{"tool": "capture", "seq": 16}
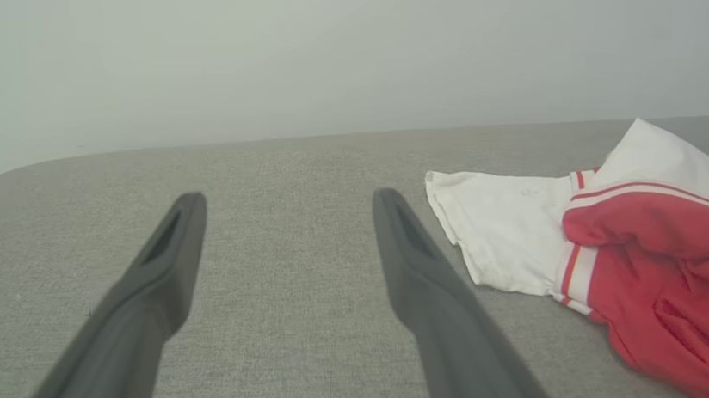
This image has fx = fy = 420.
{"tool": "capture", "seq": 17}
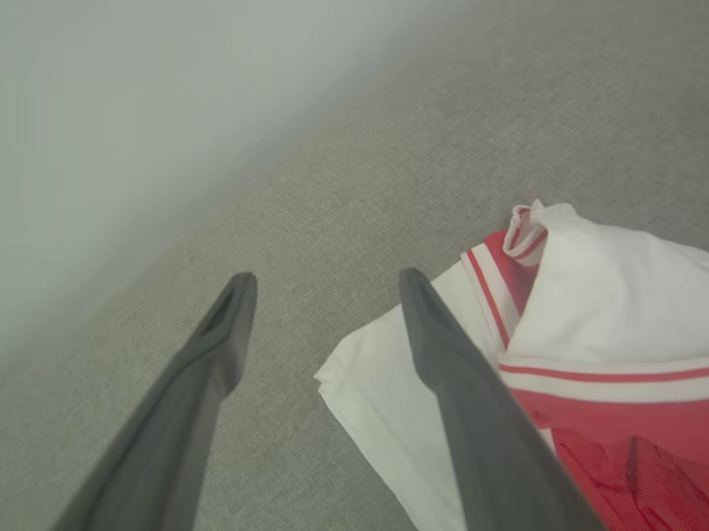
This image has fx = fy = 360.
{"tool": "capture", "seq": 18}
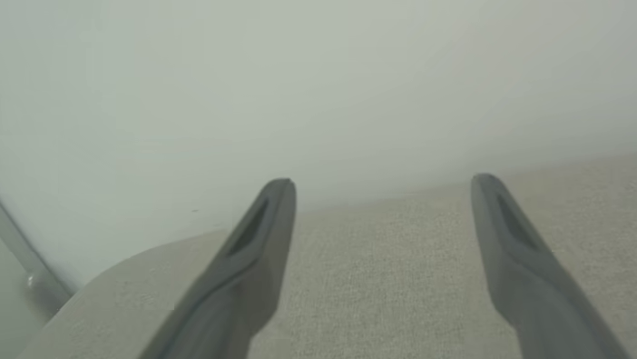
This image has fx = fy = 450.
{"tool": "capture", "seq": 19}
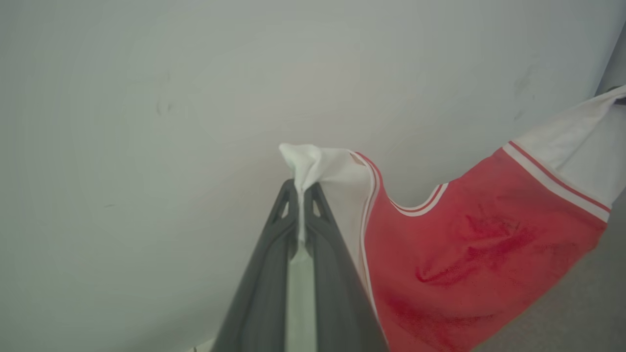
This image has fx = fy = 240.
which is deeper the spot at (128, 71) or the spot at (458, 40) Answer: spot at (458, 40)
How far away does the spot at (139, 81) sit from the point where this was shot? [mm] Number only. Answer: 252
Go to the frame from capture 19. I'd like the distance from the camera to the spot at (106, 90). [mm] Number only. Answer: 244
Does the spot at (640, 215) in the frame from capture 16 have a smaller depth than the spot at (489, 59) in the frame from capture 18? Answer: Yep.
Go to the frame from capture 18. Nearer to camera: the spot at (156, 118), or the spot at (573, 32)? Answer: spot at (573, 32)
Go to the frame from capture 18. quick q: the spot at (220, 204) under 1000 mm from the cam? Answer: Yep.
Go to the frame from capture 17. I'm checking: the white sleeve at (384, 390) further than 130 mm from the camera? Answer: Yep.
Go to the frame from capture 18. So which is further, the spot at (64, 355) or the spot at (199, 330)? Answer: spot at (64, 355)
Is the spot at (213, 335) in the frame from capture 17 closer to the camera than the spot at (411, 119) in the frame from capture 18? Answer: Yep.
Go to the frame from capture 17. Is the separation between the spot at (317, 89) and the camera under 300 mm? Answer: Nope.
